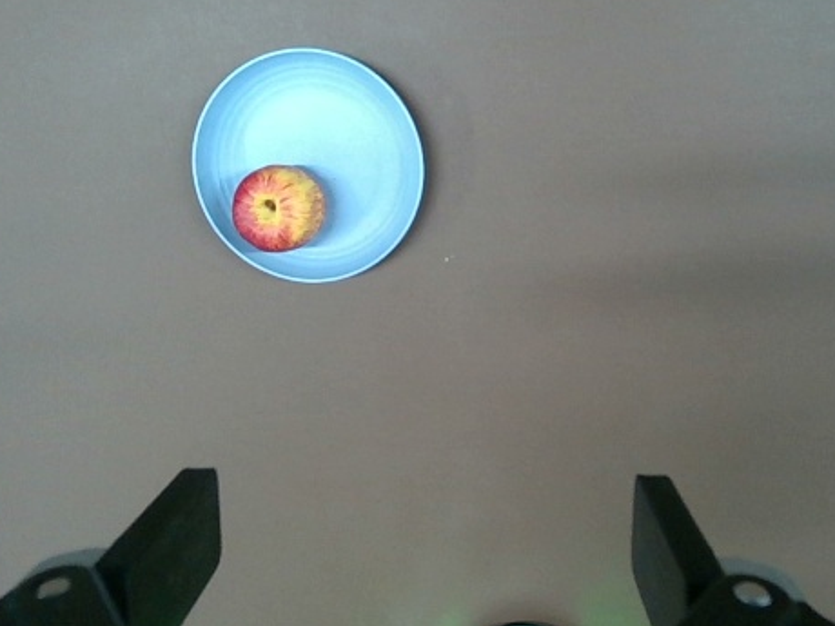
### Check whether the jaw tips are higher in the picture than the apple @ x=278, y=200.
No.

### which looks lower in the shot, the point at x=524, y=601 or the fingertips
The point at x=524, y=601.

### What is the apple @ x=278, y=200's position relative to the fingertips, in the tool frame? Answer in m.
0.146 m left; 0.066 m up; 0.408 m forward.

